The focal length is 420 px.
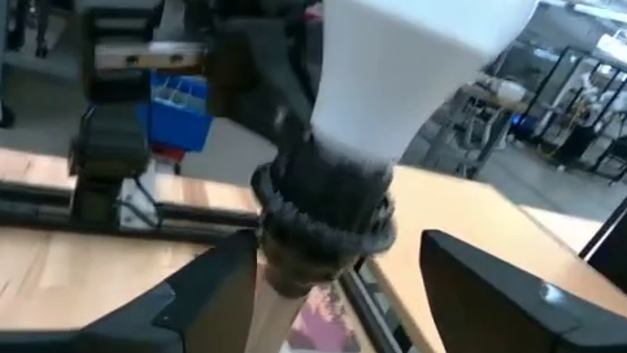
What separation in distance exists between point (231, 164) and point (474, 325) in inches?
106.90

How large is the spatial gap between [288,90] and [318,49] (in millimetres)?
31

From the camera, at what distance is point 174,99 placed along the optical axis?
197.5 centimetres

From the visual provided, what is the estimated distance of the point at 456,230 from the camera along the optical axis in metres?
0.968

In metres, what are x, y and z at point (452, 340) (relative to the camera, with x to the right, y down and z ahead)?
(0.029, 0.035, 0.090)

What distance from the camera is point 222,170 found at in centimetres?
260.4

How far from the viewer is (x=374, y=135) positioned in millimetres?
128

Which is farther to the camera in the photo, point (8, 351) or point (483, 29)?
point (483, 29)

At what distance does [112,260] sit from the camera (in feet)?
1.709

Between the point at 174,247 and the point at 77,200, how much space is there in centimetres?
14.0

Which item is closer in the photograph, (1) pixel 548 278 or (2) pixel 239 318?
(2) pixel 239 318

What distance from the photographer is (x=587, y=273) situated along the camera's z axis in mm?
1032

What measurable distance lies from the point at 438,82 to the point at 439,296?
5.7cm

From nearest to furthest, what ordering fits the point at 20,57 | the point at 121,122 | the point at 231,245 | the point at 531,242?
the point at 231,245 < the point at 121,122 < the point at 531,242 < the point at 20,57

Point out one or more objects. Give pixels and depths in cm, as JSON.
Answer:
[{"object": "socket", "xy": [321, 216], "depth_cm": 13.5}]

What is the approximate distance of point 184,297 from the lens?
0.067 meters

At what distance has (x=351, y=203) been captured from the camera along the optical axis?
13.3 centimetres

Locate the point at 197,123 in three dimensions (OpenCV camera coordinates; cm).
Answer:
(-52.8, -24.0, 189.1)
